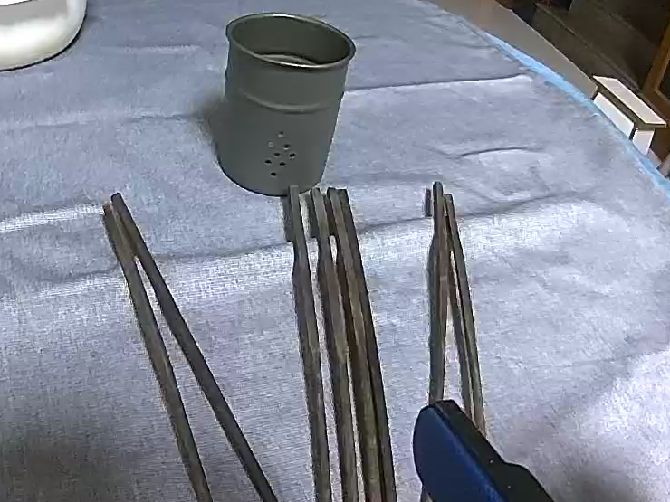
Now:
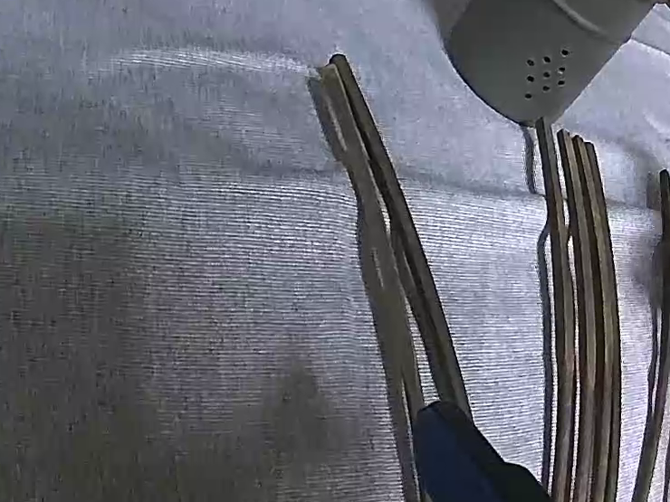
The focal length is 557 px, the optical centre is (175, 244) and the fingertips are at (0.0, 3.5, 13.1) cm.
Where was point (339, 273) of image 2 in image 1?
[121, 329]
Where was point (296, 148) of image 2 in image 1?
[88, 262]
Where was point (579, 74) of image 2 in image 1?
[312, 143]
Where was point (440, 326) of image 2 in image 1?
[193, 348]
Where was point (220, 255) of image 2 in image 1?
[43, 333]
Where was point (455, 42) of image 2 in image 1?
[224, 153]
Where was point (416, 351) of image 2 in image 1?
[179, 367]
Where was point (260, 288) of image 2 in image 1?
[69, 347]
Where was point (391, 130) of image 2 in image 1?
[164, 232]
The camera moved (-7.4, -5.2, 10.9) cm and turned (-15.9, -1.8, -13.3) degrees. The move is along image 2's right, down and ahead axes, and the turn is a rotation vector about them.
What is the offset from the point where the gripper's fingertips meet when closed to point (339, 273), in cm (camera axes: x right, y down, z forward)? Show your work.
Same point in image 1: (121, 329)
Lens distortion: small
Corrected for the turn = (121, 329) rotated by (15.9, 1.8, 13.3) degrees = (139, 162)
Parallax in x = 139 - 339 = -200 px
Pixels from centre = 139 - 175 = -36 px
Depth = (focal length * move right - pixels from centre * move ahead) / parallax = (557 * (-7.4) - (-36) * 10.9) / (-200) = (-4121.8 - (-392.4)) / (-200) = -3729.4 / (-200) = 18.6 cm
Right of the camera: about 5.7 cm
Down from the camera: about 1.0 cm
From the fingertips = (right, down, depth) - fingertips = (5.7, 1.0, 18.6) - (0.0, 3.5, 13.1) = (5.7, -2.5, 5.5) cm
Would closing now pinch that exact spot? no
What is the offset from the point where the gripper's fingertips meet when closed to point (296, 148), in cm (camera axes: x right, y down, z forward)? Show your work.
Same point in image 1: (88, 262)
Lens distortion: small
Corrected for the turn = (88, 262) rotated by (15.9, 1.8, 13.3) degrees = (120, 87)
Parallax in x = 120 - 296 = -176 px
Pixels from centre = 120 - 175 = -55 px
Depth = (focal length * move right - pixels from centre * move ahead) / parallax = (557 * (-7.4) - (-55) * 10.9) / (-176) = (-4121.8 - (-599.5)) / (-176) = -3522.3 / (-176) = 20.0 cm
Right of the camera: about 4.5 cm
Down from the camera: about -3.5 cm
From the fingertips = (right, down, depth) - fingertips = (4.5, -3.5, 20.0) - (0.0, 3.5, 13.1) = (4.5, -7.0, 6.9) cm
Would closing now pinch that exact spot? no
